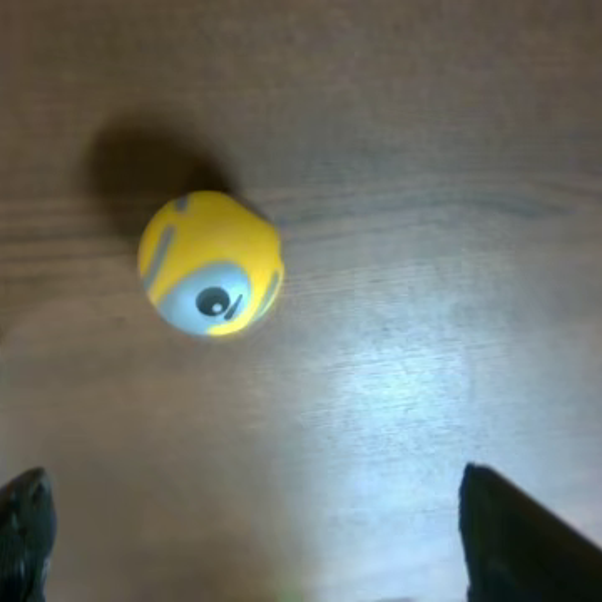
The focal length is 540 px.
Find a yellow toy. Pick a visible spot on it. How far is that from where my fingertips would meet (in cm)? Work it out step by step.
Where the fingertips would meet: at (241, 498), depth ≈ 9.5 cm
Yellow toy: at (211, 266), depth ≈ 19.5 cm
Forward = object depth − fingertip depth = 19.5 − 9.5 = 10.0 cm
Right of the fingertips ≈ -1.1 cm
Down from the fingertips ≈ -4.6 cm
Straight-line distance = √(forward² + right² + down²) = √(10.0² + (-1.1)² + (-4.6)²) = 11.1 cm
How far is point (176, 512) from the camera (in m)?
0.31
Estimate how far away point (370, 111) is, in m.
0.23
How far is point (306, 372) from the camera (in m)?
0.29
